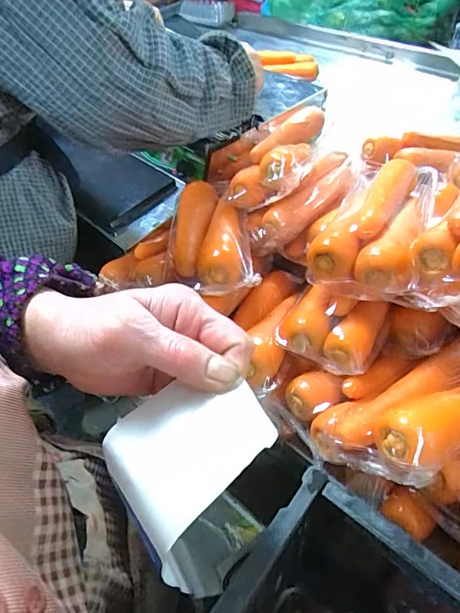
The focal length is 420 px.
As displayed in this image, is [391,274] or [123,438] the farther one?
[391,274]

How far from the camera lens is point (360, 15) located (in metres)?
2.297

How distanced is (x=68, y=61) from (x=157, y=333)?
1.036ft

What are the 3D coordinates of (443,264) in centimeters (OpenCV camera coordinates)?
(17.1, -3.4, 34.0)

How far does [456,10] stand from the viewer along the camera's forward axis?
224.1 centimetres

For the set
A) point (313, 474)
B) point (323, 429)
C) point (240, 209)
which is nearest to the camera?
point (313, 474)

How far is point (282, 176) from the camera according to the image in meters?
0.471

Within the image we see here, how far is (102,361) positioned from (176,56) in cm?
37.5

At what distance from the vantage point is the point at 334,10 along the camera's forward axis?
229.2cm

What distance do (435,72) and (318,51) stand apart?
33.4cm

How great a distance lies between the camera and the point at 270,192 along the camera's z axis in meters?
0.496

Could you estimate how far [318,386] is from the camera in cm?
40.0

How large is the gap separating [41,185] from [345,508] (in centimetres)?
51.6

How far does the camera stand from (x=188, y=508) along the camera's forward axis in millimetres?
189

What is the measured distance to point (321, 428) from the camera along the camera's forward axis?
14.66 inches

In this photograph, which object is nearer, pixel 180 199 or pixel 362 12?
pixel 180 199

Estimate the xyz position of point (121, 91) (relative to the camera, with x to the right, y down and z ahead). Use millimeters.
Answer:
(-103, -205, 405)

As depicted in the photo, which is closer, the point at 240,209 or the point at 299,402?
the point at 299,402

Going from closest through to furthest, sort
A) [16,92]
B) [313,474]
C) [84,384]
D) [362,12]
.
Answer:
[84,384] < [313,474] < [16,92] < [362,12]

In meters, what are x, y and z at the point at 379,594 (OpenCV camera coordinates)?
(0.141, 0.272, 0.400)

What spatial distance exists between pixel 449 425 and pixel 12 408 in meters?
0.291

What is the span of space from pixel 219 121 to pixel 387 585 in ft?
1.848

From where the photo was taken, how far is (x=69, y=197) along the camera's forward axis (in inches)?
23.06
